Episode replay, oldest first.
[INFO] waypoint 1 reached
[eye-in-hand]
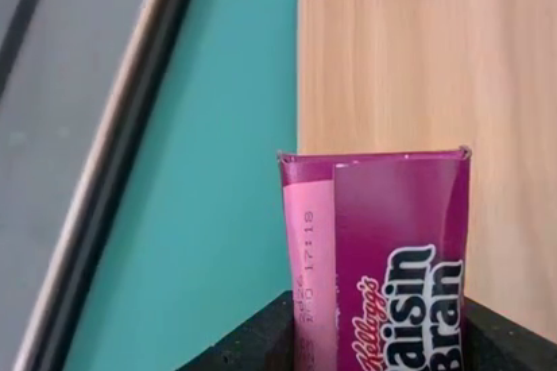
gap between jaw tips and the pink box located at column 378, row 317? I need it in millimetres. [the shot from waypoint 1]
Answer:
30 mm
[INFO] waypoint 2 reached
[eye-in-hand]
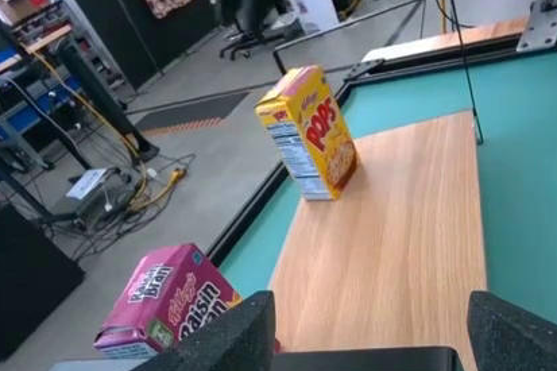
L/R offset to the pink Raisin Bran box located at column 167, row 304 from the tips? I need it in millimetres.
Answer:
105 mm to the left
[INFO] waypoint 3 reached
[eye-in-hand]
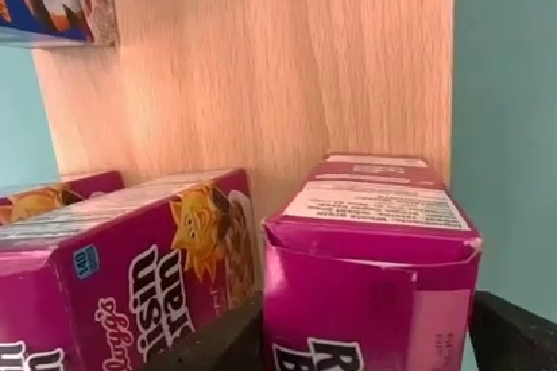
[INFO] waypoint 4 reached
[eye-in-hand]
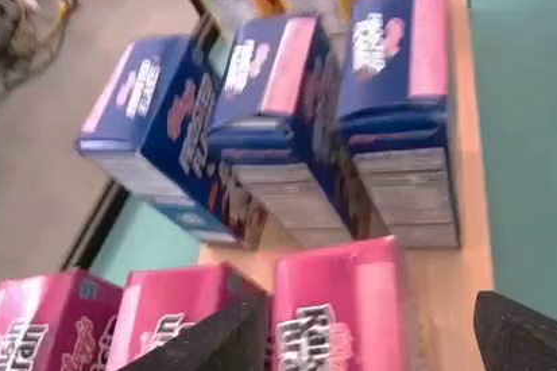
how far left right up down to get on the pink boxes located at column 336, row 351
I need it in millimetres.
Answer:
9 mm to the left; 19 mm down
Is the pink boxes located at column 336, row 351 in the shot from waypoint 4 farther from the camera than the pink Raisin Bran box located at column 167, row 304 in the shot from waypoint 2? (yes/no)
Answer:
no
